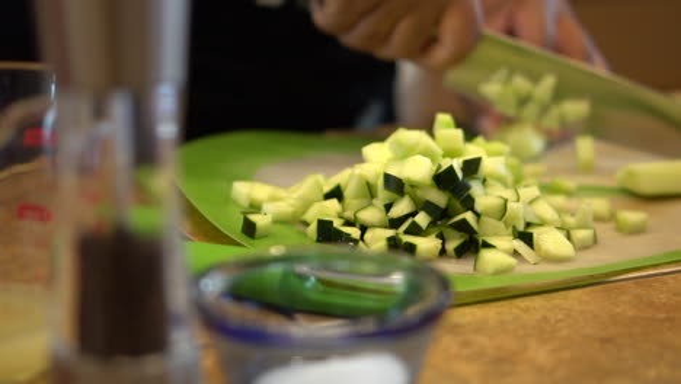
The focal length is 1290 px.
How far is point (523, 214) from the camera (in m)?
0.636
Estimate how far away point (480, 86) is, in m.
0.872
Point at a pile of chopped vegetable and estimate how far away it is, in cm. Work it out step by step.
Pixel: (432, 204)
Edges: (232, 192), (636, 218)
Size in the image = √((636 − 232)² + (218 − 192)²) = 405 px
True size ≈ 20.0 cm
Distance from the camera = focal length × true size / size in the image = 1290 × 20.0 / 405 = 63.7 cm
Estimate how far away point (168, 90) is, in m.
0.419
